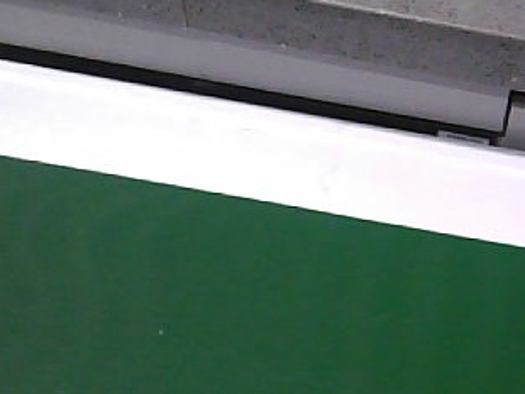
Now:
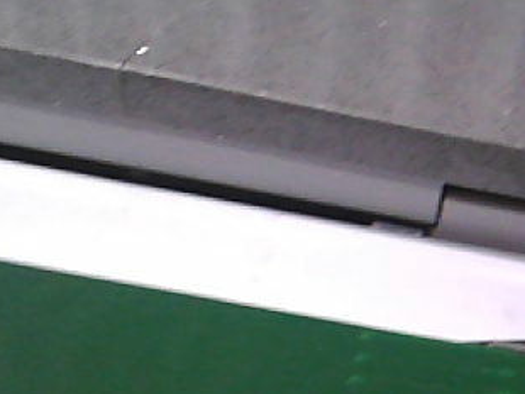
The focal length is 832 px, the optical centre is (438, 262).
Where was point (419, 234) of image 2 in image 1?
[486, 143]
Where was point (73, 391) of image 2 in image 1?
[156, 295]
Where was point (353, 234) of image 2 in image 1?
[419, 143]
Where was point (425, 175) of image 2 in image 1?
[492, 81]
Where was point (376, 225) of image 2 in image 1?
[442, 135]
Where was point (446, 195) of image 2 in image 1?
[513, 102]
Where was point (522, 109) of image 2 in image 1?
out of view
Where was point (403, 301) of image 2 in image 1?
[471, 212]
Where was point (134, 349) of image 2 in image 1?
[212, 254]
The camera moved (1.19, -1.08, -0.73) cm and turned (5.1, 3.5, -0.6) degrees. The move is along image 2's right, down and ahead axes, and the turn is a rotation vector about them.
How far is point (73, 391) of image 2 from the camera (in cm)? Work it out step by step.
Same point in image 1: (156, 295)
Lens distortion: small
With the camera's turn undone = (156, 295) rotated by (-5.1, -3.5, 0.6) degrees = (95, 368)
Shift in y = 368 - 391 = -23 px
Pixels from centre = 368 - 262 = 106 px
Depth = (focal length * move down - pixels from centre * move ahead) / shift = (832 * (-1.08) - 106 * (-0.73)) / (-23) = (-898.56 - (-77.38)) / (-23) = -821.18 / (-23) = 35.7 cm
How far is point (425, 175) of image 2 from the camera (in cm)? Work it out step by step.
Same point in image 1: (492, 81)
Lens distortion: small
With the camera's turn undone = (492, 81) rotated by (-5.1, -3.5, 0.6) degrees = (442, 158)
Shift in x = 442 - 425 = 17 px
Pixels from centre = 442 - 438 = 4 px
Depth = (focal length * move right - pixels from centre * move ahead) / shift = (832 * 1.19 - 4 * (-0.73)) / 17 = (990.08 - (-2.92)) / 17 = 993 / 17 = 58.4 cm
